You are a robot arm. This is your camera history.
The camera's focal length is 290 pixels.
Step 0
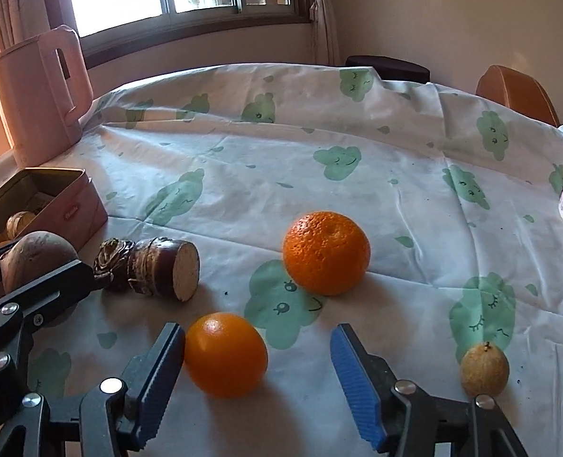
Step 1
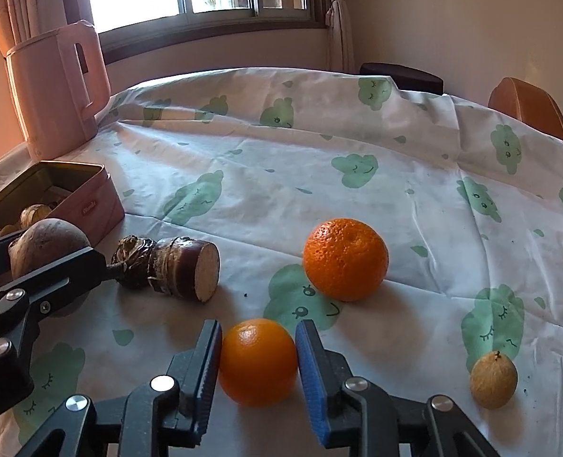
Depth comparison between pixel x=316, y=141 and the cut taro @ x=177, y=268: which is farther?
pixel x=316, y=141
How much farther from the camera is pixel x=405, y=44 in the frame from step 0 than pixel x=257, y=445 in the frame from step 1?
169.5 cm
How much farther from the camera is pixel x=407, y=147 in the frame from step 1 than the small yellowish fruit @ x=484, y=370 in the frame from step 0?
19.7 cm
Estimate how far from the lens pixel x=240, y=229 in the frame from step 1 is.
approximately 20.2 cm
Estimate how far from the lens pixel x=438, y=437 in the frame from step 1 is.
approximately 5.0 cm
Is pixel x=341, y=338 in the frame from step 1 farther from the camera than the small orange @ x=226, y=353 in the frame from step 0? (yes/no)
yes
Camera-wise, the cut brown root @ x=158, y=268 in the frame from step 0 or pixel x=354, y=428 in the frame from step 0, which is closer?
pixel x=354, y=428 in the frame from step 0
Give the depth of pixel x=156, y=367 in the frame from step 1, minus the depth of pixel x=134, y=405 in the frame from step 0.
6.5 cm
